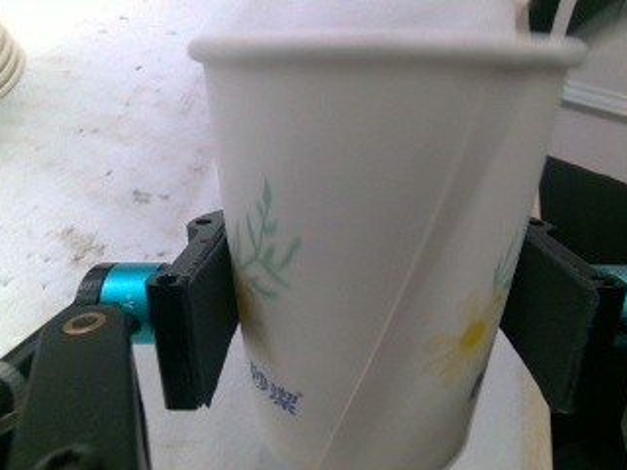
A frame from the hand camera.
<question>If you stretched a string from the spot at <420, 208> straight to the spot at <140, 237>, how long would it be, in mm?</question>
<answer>About 143 mm apart.</answer>
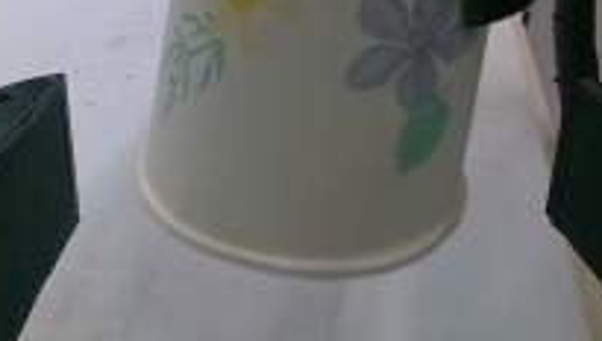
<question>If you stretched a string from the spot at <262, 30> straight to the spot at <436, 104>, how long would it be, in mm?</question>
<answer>About 31 mm apart.</answer>
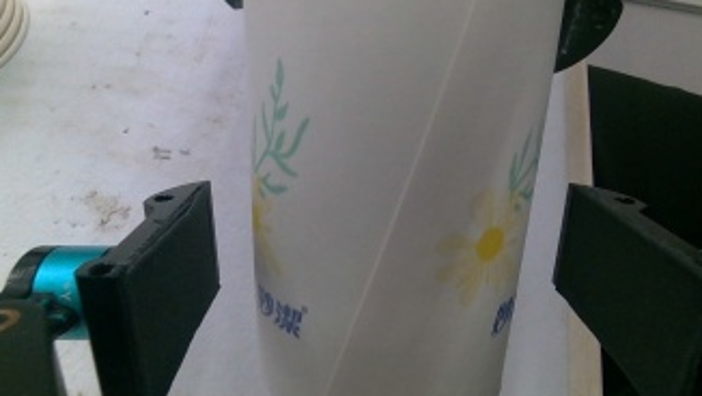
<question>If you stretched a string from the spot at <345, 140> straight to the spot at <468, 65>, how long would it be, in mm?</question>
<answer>About 23 mm apart.</answer>
